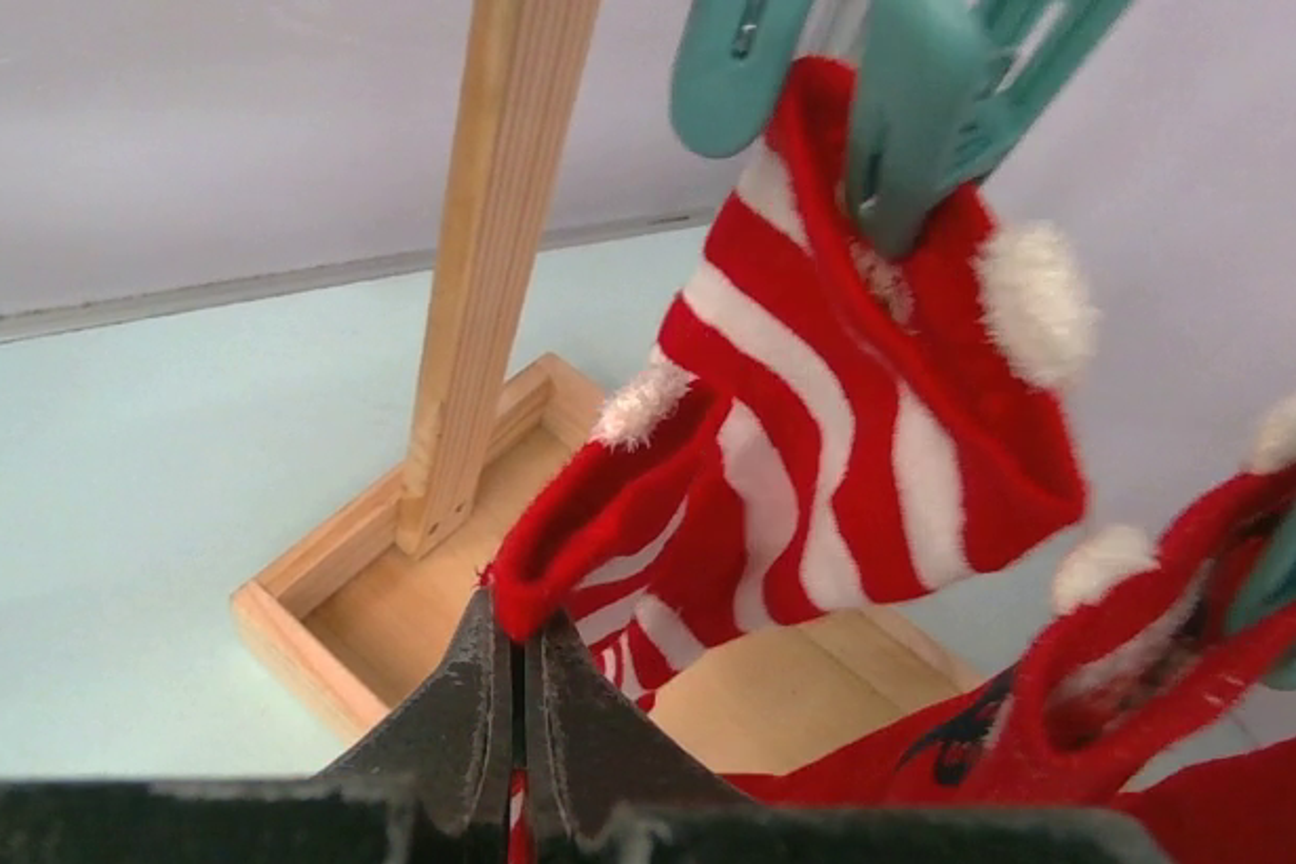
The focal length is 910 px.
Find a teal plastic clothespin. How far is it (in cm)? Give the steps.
Position in the image: (728, 116)
Edges: (676, 51), (780, 86)
Span in the image = √((780 - 676)² + (86 - 51)²) = 110 px
Actual span ≈ 1.5 cm
Depth = focal length × actual span / span in the image = 910 × 1.5 / 110 = 12.4 cm
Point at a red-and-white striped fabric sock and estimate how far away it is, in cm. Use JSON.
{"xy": [919, 443], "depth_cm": 12.8}
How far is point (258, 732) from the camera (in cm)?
44.7
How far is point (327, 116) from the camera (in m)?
0.585
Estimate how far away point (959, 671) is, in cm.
46.6
